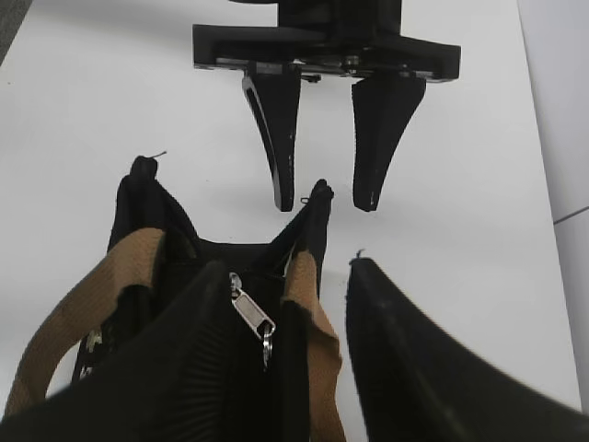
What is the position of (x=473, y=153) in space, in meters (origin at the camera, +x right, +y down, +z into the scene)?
(0.202, -0.058, 0.519)

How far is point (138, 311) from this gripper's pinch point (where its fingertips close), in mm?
111

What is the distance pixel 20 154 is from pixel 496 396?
1.388ft

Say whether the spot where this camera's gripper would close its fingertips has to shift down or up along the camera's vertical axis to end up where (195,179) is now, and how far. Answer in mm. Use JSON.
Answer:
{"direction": "up", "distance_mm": 49}

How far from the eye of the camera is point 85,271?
0.36m

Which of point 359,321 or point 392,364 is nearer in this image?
point 392,364

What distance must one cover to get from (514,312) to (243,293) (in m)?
0.34

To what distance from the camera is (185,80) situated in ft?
1.51

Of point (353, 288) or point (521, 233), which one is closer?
point (353, 288)

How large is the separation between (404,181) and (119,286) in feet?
1.11

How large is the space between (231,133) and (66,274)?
0.19m

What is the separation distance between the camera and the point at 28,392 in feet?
0.89

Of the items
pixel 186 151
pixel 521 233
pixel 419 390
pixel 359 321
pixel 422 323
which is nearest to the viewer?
pixel 419 390

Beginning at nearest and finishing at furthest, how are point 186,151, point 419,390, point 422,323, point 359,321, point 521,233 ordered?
point 419,390 → point 422,323 → point 359,321 → point 186,151 → point 521,233

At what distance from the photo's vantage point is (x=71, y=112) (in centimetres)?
41.5

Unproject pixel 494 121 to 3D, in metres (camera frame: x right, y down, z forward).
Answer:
(0.239, -0.100, 0.549)

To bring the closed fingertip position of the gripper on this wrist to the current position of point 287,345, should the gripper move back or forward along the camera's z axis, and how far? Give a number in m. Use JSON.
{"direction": "forward", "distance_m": 0.089}

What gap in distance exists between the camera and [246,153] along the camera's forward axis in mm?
443

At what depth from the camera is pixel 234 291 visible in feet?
0.69

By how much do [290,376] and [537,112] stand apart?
53.5cm

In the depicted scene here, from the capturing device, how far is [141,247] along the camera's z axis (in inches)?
7.83

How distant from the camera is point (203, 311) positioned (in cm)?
9.0

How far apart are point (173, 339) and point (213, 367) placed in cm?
2.1

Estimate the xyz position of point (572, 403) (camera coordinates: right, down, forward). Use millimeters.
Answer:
(257, 186, 423)

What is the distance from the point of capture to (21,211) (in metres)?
0.37

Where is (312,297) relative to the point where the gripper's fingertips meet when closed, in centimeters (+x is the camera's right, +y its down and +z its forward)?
(0.9, 2.0, 9.7)

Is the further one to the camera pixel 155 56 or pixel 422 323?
pixel 155 56
